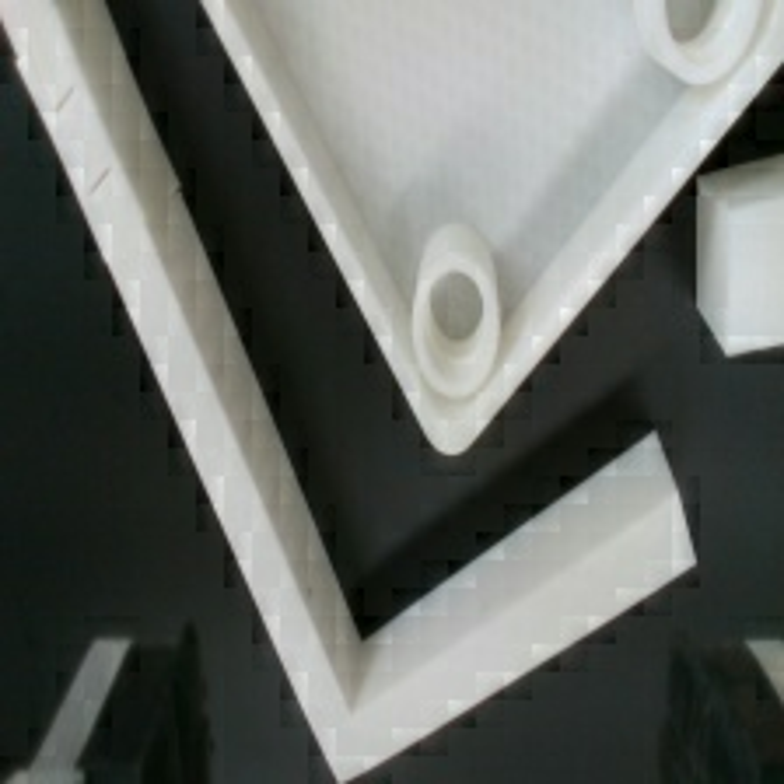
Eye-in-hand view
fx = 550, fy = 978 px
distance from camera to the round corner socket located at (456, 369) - 22.1 centimetres
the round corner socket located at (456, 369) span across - 3.2 centimetres
